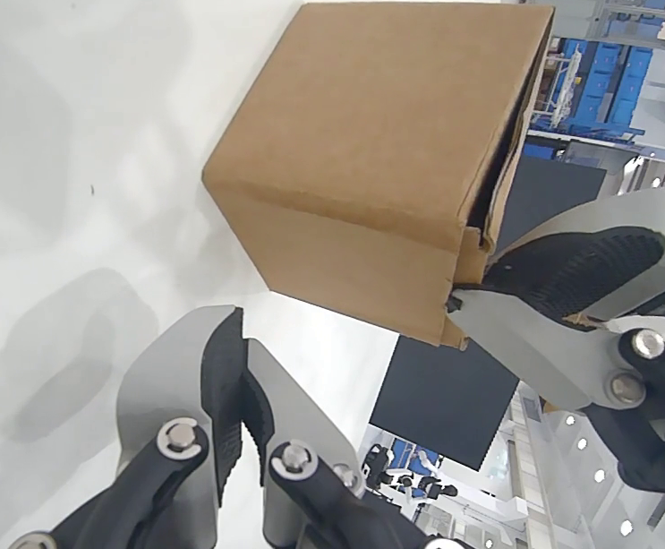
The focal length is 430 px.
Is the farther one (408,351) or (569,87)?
(569,87)

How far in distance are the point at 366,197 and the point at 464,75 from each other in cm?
4.6

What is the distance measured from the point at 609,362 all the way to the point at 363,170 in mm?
82

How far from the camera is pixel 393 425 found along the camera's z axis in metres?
1.169

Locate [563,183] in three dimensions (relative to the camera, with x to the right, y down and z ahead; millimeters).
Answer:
(492, -191, 1069)

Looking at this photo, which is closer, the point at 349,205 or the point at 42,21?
the point at 42,21

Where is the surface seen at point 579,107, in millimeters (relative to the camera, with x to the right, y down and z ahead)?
(3214, -2162, 6639)

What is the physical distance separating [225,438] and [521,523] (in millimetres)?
6780

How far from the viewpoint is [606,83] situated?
6.503 meters

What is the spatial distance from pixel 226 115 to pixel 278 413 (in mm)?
99

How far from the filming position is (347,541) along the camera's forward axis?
66mm

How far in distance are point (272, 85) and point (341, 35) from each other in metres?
0.028

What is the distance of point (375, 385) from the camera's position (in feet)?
1.851

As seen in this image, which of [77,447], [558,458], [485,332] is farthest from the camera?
[558,458]

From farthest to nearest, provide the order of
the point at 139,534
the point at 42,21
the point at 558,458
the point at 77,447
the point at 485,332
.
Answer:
the point at 558,458, the point at 485,332, the point at 77,447, the point at 42,21, the point at 139,534

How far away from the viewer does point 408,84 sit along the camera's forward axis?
13.6 centimetres

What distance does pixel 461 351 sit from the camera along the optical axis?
1117 mm

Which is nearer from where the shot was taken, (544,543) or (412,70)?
(412,70)

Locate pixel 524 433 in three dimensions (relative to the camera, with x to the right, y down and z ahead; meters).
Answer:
(2.837, 2.350, 6.641)

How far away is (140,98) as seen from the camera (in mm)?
110

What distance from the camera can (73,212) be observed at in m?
0.096

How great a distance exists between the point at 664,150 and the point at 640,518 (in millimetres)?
4693

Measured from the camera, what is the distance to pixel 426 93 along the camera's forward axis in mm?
133
